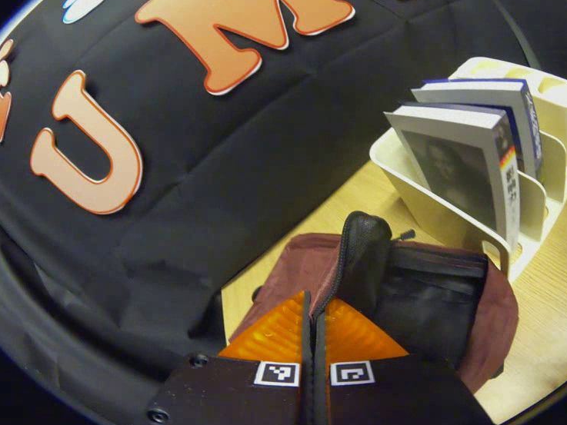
Q: Is the camera more than 700 millimetres away from the surface at (178,216)?
A: Nope
Q: how far the surface at (341,116) from the surface at (406,228)
Answer in millimeters.
A: 319 millimetres
Q: Report the depth value at the surface at (243,14). Answer in millimeters.
A: 331 millimetres
Q: how far apart the surface at (243,14) and the surface at (108,250)
Answer in millimeters.
A: 736 millimetres
